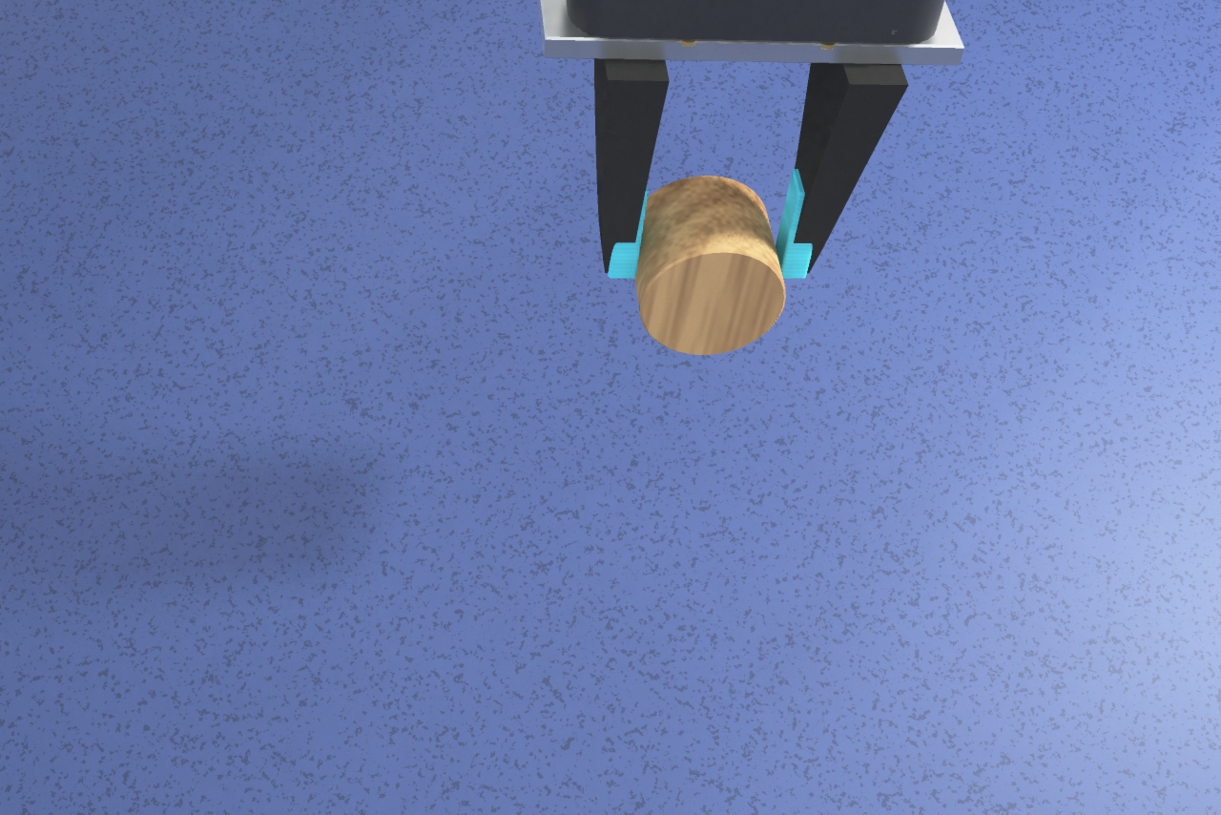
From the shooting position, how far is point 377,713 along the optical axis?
0.50m

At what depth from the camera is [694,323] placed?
0.45m

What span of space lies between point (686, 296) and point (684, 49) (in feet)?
0.26

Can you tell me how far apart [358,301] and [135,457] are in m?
0.09

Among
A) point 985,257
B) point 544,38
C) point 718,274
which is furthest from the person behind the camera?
point 985,257

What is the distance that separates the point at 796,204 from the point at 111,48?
32.4cm

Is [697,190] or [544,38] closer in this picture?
[544,38]

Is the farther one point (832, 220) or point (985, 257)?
point (985, 257)

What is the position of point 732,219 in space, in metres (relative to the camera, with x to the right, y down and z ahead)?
(0.033, -0.051, 0.436)

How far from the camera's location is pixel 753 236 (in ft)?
1.43

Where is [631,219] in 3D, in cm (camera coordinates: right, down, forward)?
(0.5, -5.0, 42.7)

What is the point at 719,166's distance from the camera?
60.4cm

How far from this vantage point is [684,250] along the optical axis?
1.407 feet

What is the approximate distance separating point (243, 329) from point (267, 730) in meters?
0.15

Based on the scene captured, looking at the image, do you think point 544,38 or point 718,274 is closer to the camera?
point 544,38

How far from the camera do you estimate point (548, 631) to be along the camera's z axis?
511mm

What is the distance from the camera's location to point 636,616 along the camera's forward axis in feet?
1.69

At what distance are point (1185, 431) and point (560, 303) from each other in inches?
8.70

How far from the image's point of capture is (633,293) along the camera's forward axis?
1.885ft

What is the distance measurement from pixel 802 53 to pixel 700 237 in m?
0.06

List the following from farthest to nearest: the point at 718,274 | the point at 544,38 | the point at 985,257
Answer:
1. the point at 985,257
2. the point at 718,274
3. the point at 544,38

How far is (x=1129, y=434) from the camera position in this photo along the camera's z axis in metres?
0.55

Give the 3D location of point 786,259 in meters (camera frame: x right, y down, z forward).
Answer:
(0.049, -0.041, 0.445)
